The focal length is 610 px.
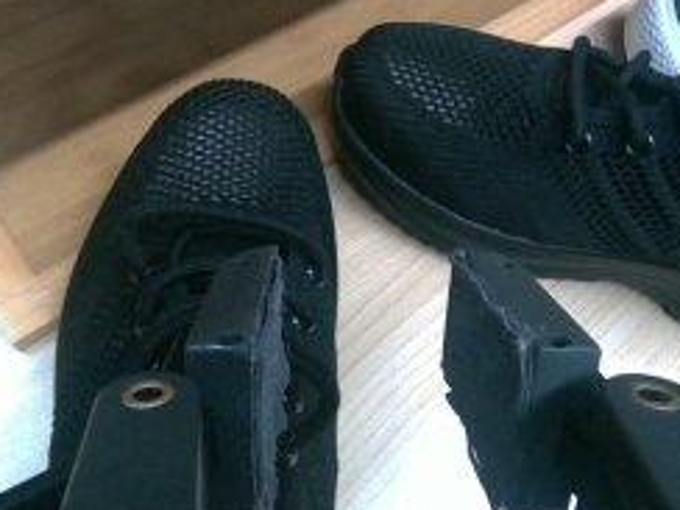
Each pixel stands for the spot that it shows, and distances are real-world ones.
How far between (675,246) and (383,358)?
0.12m

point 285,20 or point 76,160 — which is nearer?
point 76,160

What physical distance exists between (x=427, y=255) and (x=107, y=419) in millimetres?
221

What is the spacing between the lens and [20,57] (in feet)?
0.93

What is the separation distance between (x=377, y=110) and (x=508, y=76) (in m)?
0.05

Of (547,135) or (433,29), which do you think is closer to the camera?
(547,135)

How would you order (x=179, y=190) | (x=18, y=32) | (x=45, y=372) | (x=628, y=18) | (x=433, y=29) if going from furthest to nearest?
(x=628, y=18) → (x=18, y=32) → (x=433, y=29) → (x=45, y=372) → (x=179, y=190)

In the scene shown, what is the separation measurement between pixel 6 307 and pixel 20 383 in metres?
0.03

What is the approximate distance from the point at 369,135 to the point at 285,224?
0.08m

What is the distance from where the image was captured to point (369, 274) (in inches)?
10.54

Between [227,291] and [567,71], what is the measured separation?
0.19 m

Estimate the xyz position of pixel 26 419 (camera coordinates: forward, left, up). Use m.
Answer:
(0.219, 0.118, -0.062)

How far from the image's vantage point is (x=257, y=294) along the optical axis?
9.1cm

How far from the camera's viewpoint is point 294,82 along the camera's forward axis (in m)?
0.30

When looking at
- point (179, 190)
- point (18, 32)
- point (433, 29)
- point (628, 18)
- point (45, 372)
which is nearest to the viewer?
point (179, 190)

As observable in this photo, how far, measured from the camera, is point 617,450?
67mm

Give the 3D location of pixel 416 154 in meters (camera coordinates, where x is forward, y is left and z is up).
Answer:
(0.244, -0.030, 0.040)

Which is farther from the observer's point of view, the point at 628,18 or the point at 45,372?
the point at 628,18

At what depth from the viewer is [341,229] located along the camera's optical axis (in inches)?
10.83

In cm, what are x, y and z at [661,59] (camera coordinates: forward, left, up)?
(31.4, -16.1, 9.7)

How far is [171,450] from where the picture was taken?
62 millimetres

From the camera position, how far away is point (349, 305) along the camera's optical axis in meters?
0.26

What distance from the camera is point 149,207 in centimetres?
19.1
